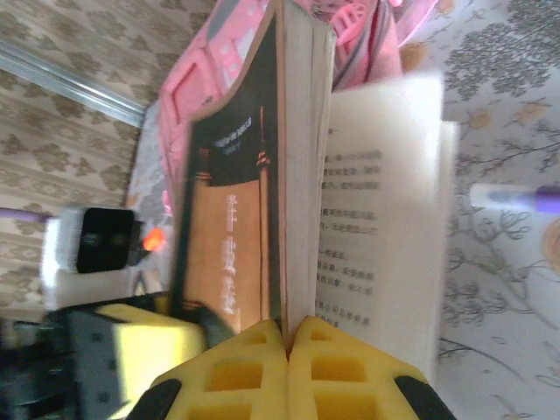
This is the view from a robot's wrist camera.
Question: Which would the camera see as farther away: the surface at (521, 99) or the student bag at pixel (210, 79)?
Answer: student bag at pixel (210, 79)

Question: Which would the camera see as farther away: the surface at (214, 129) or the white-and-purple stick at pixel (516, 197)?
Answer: white-and-purple stick at pixel (516, 197)

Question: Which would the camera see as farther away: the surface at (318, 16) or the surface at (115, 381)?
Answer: surface at (318, 16)

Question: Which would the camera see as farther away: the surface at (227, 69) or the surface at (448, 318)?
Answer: surface at (227, 69)

